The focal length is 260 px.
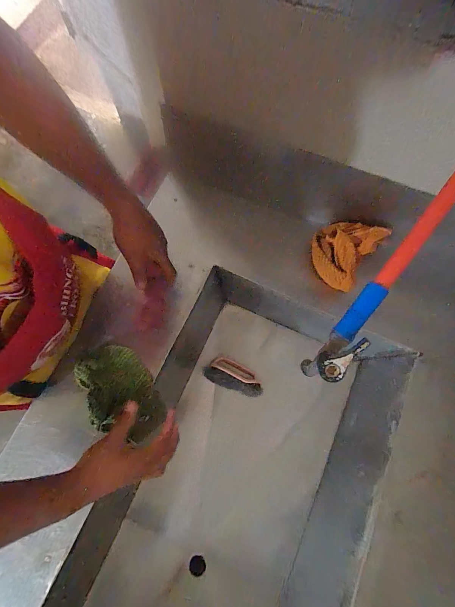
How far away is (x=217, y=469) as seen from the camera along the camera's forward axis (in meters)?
0.714

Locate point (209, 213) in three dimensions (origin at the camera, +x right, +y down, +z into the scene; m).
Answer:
(-0.044, -0.220, 0.631)

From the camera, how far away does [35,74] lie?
349 millimetres

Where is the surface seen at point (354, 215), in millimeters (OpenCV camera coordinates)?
(267, -184, 538)

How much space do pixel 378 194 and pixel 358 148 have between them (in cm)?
10.5

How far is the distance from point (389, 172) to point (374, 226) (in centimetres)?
10.7

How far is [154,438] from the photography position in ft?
1.559

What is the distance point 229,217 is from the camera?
622mm

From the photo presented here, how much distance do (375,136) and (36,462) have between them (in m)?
0.803

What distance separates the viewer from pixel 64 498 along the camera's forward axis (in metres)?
0.388

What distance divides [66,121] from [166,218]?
28.0 cm

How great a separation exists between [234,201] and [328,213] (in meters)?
0.212

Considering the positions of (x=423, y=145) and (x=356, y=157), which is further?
(x=356, y=157)

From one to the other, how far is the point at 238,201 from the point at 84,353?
46.5 cm

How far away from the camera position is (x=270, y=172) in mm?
521

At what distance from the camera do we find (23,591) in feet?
1.452

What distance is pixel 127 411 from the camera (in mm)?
488

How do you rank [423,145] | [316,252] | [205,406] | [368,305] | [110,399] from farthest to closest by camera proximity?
[205,406]
[316,252]
[110,399]
[423,145]
[368,305]

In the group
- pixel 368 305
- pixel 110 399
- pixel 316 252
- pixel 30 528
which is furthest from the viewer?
pixel 316 252

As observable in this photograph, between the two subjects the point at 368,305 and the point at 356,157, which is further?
the point at 356,157

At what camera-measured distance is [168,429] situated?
48.8 centimetres

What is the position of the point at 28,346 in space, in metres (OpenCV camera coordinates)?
(-0.264, 0.057, 0.341)

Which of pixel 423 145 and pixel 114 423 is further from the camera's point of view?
pixel 114 423
